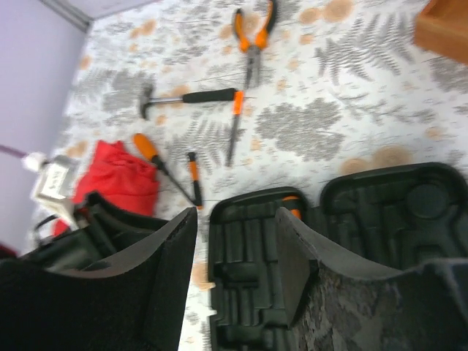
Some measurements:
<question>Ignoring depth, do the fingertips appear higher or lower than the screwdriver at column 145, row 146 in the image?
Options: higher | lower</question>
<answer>lower</answer>
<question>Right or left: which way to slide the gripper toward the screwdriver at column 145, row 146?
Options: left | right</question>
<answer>left</answer>
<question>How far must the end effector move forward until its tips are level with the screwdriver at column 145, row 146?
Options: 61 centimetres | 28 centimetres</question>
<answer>28 centimetres</answer>
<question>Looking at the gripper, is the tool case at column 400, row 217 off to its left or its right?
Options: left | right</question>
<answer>right</answer>
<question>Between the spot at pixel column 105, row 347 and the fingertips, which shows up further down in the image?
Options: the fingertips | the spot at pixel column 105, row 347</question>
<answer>the spot at pixel column 105, row 347</answer>
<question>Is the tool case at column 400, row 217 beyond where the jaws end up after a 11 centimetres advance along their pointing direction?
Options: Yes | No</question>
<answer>No</answer>
